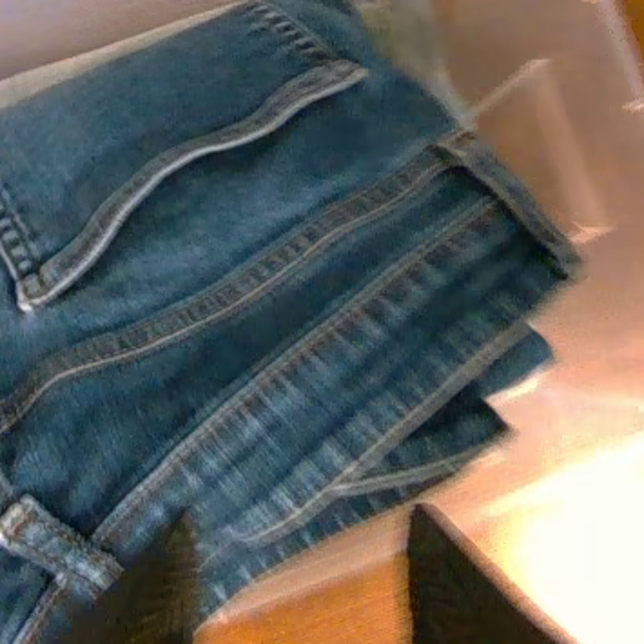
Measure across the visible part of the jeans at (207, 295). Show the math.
Real size ≈ 19.7 cm
Endpoints: (114, 60), (306, 546)
Size in the image = √((306 - 114)² + (546 - 60)²) = 523 px
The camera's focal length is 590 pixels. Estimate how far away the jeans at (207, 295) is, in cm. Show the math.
Depth = focal length × real size / size in the image = 590 × 19.7 / 523 = 22.2 cm
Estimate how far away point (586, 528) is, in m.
0.374
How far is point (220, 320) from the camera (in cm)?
20.9
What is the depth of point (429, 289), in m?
0.201
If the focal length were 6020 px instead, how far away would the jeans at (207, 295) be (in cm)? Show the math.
Depth = focal length × real size / size in the image = 6020 × 19.7 / 523 = 226.8 cm
